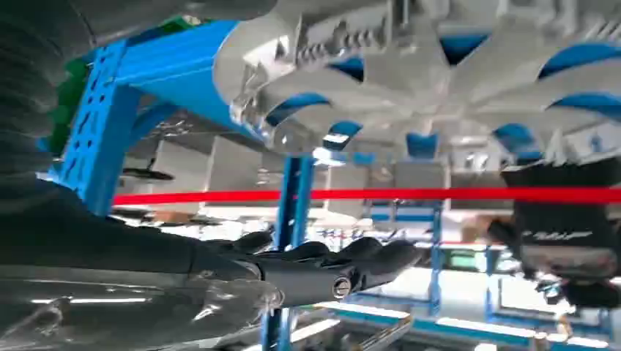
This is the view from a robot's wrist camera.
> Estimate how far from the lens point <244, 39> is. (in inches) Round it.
9 in
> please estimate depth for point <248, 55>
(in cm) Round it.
24 cm
